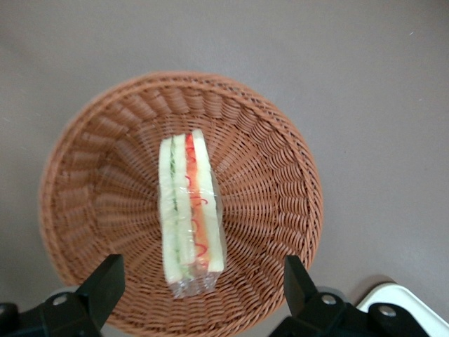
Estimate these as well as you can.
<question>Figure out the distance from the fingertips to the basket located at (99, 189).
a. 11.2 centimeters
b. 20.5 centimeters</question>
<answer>b.</answer>
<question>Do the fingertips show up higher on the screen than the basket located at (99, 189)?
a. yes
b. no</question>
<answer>b.</answer>
